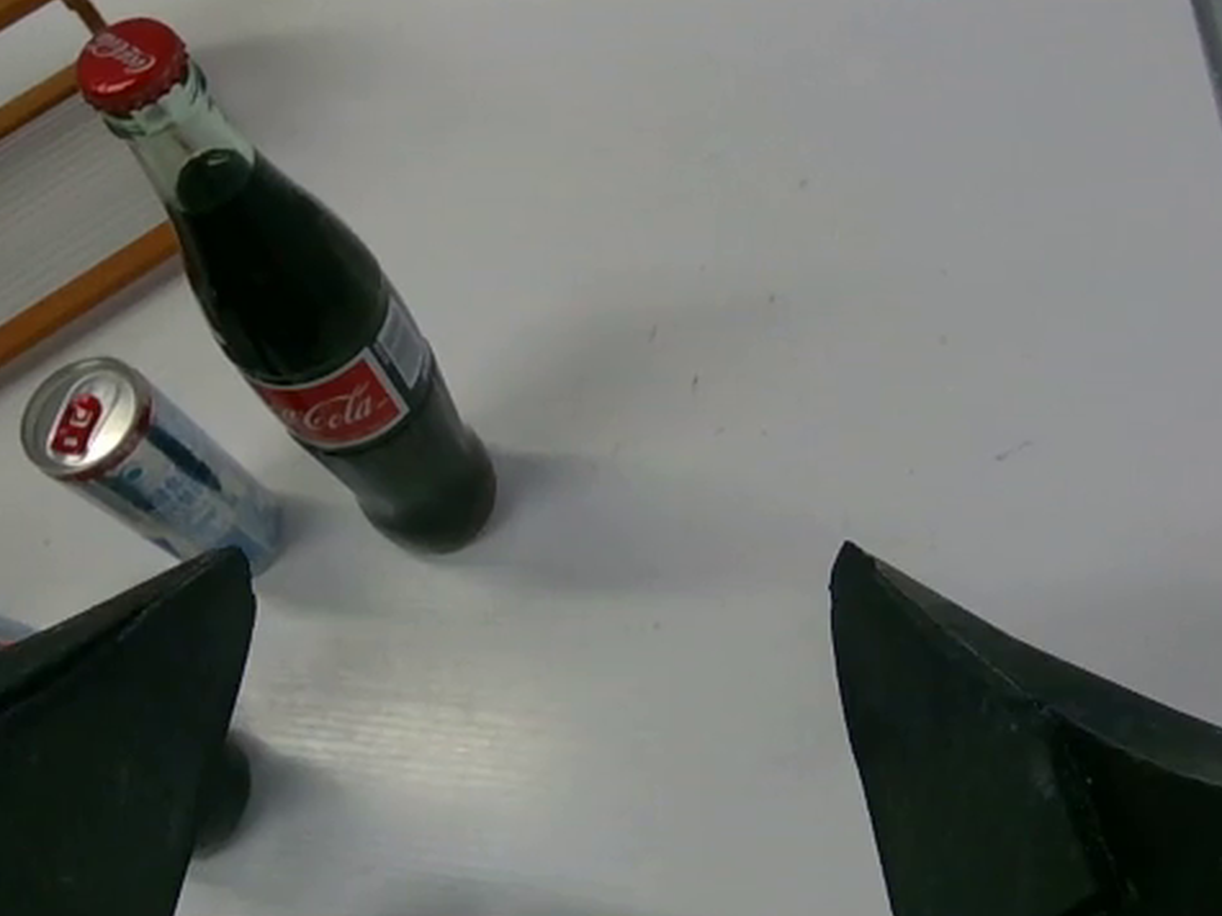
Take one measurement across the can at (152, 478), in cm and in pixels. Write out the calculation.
Actual size ≈ 4.8 cm
Endpoints: (124, 521), (189, 422)
Size in pixels = √((189 - 124)² + (521 - 422)²) = 118 px
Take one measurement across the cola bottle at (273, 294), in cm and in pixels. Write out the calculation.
Actual size ≈ 5.3 cm
Endpoints: (220, 338), (350, 233)
Size in pixels = √((350 - 220)² + (338 - 233)²) = 167 px
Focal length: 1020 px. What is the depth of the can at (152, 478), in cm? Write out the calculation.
Depth = focal length · actual size / size in pixels = 1020 · 4.8 / 118 = 41.5 cm
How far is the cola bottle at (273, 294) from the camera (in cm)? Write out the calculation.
Depth = focal length · actual size / size in pixels = 1020 · 5.3 / 167 = 32.4 cm
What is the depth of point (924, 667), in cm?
10.8
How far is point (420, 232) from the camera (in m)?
0.57
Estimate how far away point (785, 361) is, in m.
0.50
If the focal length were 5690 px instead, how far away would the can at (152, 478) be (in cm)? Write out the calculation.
Depth = focal length · actual size / size in pixels = 5690 · 4.8 / 118 = 231.5 cm
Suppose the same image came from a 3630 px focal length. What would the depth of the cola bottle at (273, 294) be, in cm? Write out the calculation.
Depth = focal length · actual size / size in pixels = 3630 · 5.3 / 167 = 115.2 cm
